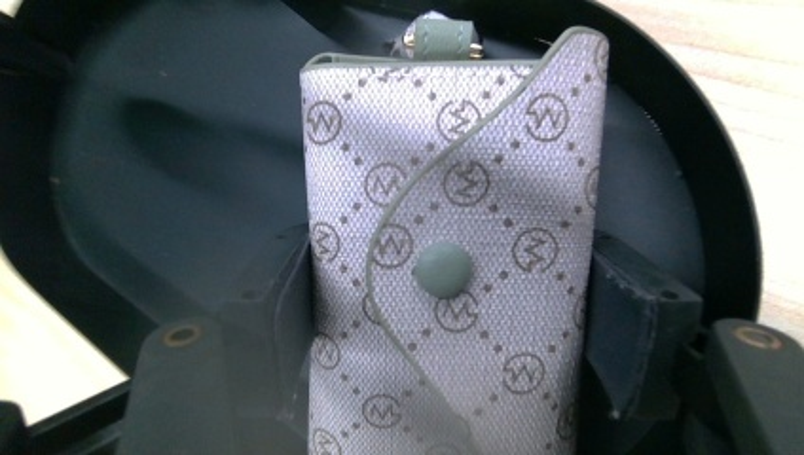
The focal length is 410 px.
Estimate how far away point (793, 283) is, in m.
0.10
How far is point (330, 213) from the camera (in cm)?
7.7
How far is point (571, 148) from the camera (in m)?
0.07
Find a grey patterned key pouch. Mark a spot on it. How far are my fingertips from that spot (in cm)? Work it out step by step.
Where the fingertips would meet: at (434, 251), depth ≈ 11.2 cm
Grey patterned key pouch: at (454, 145), depth ≈ 7.2 cm
Ahead = object depth - fingertip depth = 7.2 - 11.2 = -4.0 cm
Right of the fingertips ≈ 0.0 cm
Down from the fingertips ≈ -2.1 cm
Total distance = √(ahead² + right² + down²) = √((-4.0)² + 0.0² + (-2.1)²) = 4.5 cm
